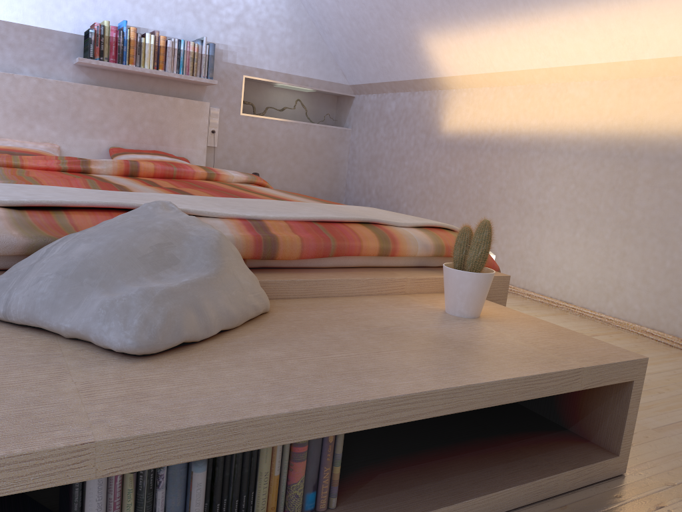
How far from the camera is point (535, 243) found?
344cm

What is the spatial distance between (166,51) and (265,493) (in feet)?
12.0

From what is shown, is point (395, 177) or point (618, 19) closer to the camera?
point (618, 19)

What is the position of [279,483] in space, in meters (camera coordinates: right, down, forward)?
(-0.11, 0.40, 1.03)

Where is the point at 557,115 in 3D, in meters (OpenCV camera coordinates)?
(1.22, -0.79, 3.31)

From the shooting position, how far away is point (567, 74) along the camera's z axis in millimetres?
3214

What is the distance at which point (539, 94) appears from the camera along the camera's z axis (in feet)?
11.2

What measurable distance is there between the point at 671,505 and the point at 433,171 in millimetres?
3087

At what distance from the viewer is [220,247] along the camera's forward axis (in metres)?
1.36

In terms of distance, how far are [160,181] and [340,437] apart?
2.15 metres

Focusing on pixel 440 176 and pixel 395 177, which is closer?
pixel 440 176

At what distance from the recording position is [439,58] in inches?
154

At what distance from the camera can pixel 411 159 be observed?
4410mm

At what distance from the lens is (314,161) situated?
16.4 feet

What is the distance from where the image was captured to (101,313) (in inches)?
42.7

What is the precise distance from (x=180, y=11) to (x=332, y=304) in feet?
11.1

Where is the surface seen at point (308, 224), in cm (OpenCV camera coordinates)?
(-10, -10, 182)

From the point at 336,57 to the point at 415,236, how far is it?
3308 millimetres

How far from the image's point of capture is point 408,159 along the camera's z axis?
444 cm

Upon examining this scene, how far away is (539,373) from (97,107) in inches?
143

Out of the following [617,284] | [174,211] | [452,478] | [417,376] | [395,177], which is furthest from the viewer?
[395,177]

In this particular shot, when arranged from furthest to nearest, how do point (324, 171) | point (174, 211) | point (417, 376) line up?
point (324, 171)
point (174, 211)
point (417, 376)

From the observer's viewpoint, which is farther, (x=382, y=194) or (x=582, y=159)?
(x=382, y=194)
